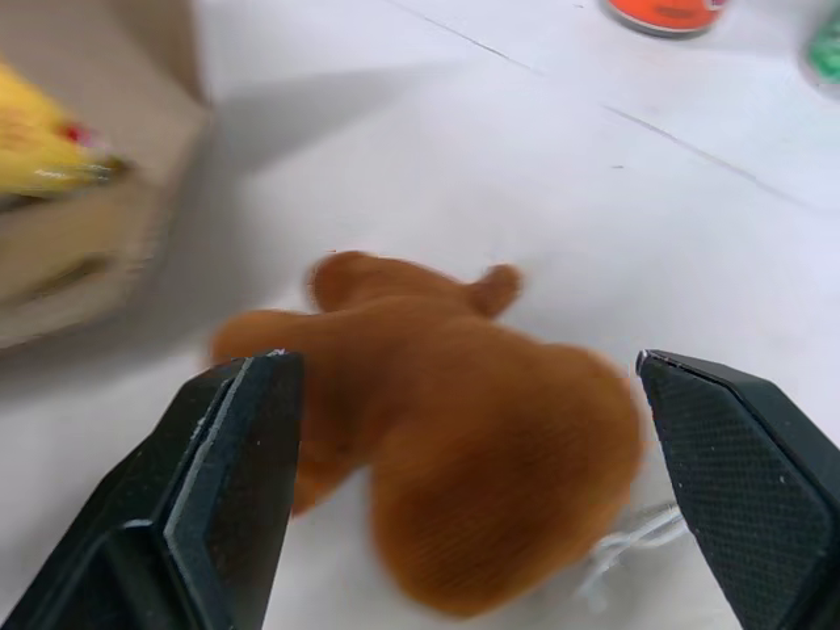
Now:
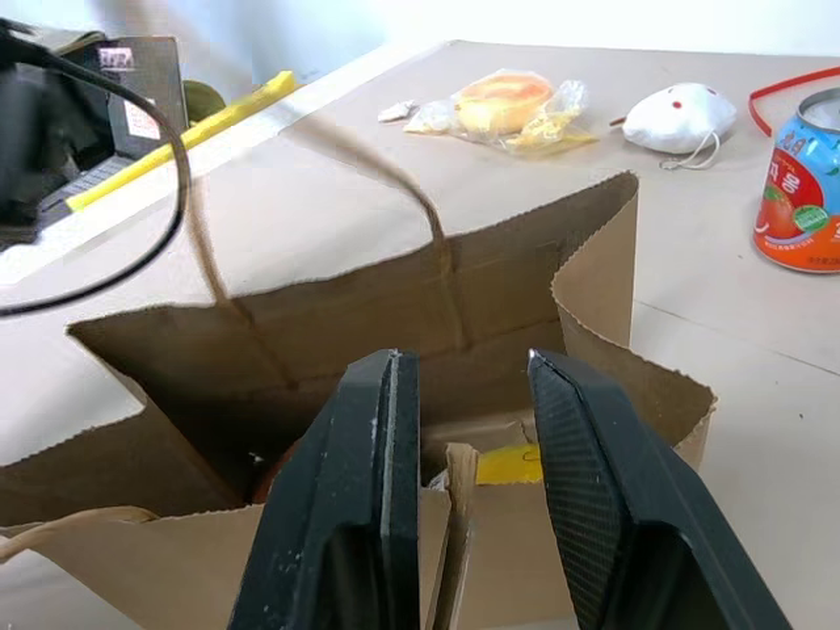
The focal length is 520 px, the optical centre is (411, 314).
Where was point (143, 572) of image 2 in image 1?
out of view
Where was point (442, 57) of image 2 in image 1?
out of view
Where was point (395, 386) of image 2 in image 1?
on the gripper
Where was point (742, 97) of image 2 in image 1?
out of view
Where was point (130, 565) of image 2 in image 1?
out of view
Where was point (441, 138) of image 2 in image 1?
out of view
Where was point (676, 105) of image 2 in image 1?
out of view
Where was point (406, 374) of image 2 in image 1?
on the gripper
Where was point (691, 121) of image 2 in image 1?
out of view
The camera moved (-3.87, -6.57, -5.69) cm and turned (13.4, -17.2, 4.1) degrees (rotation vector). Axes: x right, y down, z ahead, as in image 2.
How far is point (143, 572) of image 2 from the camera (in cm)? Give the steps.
In image 1: out of view, so can't triangulate
Depth by eye ≈ 15.3 cm
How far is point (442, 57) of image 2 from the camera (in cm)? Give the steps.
In image 1: out of view, so can't triangulate
Depth by eye ≈ 75.1 cm
